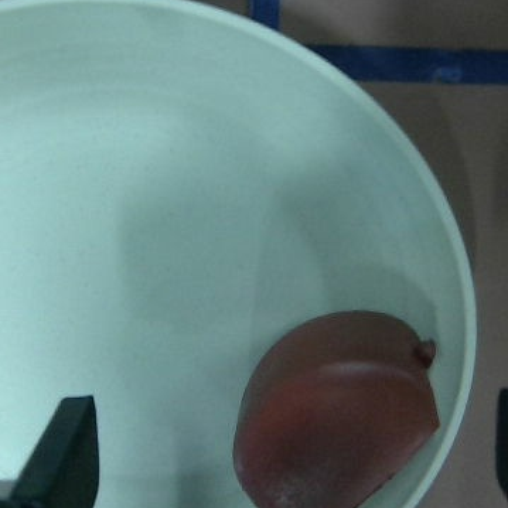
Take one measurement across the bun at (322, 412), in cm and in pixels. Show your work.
Physical size: about 5.3 cm
Endpoints: (239, 412), (436, 412)
Apparent size = 436 - 239 = 197 px
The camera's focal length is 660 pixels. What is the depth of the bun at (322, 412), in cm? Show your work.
Depth = focal length * physical size / apparent size = 660 * 5.3 / 197 = 17.8 cm
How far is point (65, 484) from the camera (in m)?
0.120
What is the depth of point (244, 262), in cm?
19.6
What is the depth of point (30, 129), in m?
0.185
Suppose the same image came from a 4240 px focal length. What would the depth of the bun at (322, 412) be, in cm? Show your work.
Depth = focal length * physical size / apparent size = 4240 * 5.3 / 197 = 114.1 cm
